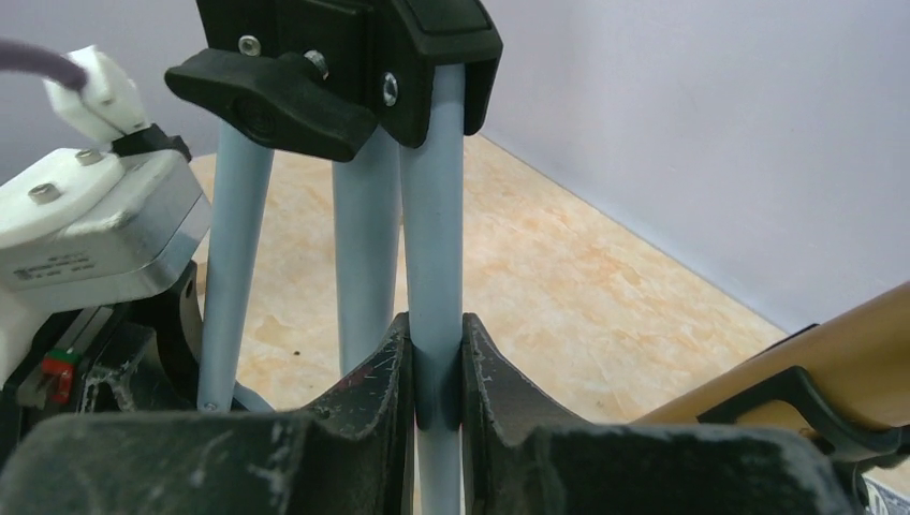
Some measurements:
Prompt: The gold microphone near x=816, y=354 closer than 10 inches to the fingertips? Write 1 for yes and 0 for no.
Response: 1

